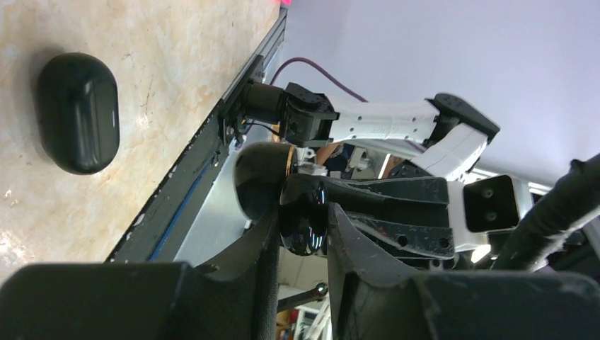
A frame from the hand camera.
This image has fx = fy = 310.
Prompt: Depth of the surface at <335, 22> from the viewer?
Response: 706 mm

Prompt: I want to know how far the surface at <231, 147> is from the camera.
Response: 517 mm

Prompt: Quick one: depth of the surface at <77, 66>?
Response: 148 mm

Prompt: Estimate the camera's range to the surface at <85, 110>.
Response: 153 mm

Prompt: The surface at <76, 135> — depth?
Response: 155 mm

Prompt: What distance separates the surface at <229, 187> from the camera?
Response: 576 mm

